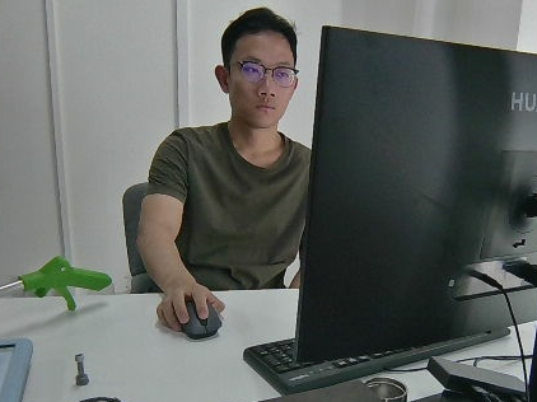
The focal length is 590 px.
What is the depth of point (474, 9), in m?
1.913
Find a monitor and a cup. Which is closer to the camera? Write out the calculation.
Monitor: at (439, 135), depth ≈ 56.8 cm
Cup: at (391, 389), depth ≈ 73.3 cm
Depths: 56.8 < 73.3
Closer to the camera: monitor
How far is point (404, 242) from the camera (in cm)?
59.1
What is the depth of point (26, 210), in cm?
213.0
